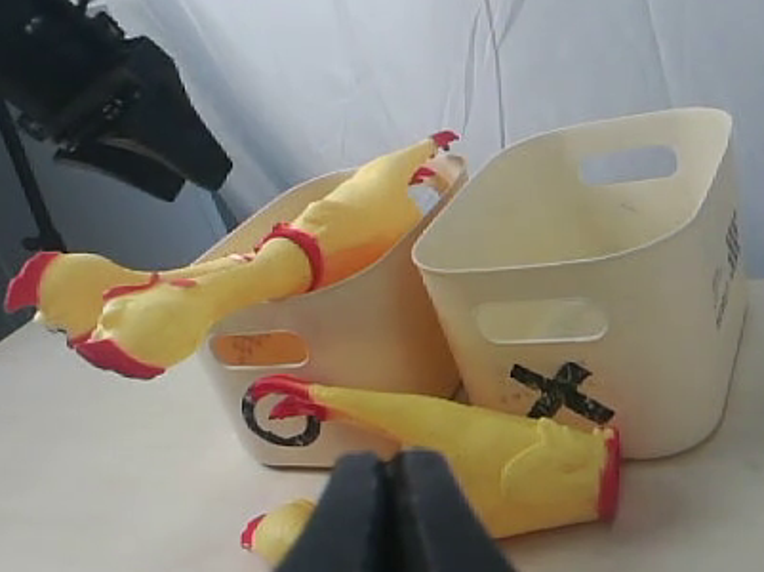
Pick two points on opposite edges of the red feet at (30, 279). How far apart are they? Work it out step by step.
Physical size ≈ 3.9 cm
Edges: (14, 312), (44, 253)
Size in pixels = √((44 - 14)² + (312 - 253)²) = 66 px
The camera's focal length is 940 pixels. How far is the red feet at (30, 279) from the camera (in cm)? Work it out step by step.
Distance = focal length · physical size / size in pixels = 940 · 3.9 / 66 = 55.5 cm
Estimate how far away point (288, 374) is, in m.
0.615
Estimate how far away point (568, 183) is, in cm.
74.6
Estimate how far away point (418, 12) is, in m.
0.901
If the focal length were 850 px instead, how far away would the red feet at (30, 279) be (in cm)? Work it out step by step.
Distance = focal length · physical size / size in pixels = 850 · 3.9 / 66 = 50.2 cm
